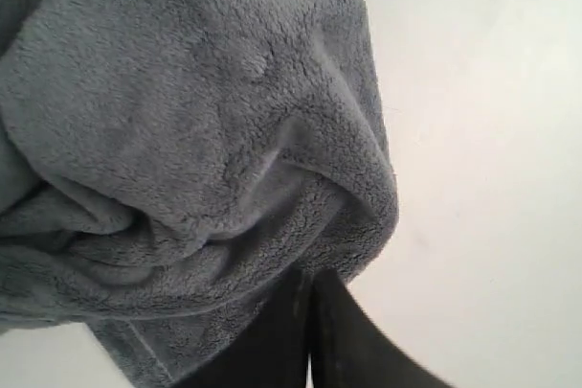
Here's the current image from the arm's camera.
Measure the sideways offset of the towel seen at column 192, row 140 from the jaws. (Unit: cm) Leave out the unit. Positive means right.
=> -4.4
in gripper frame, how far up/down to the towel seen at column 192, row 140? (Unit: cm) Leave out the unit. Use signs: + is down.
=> -3.1
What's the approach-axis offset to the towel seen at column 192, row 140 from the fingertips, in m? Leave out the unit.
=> 0.077
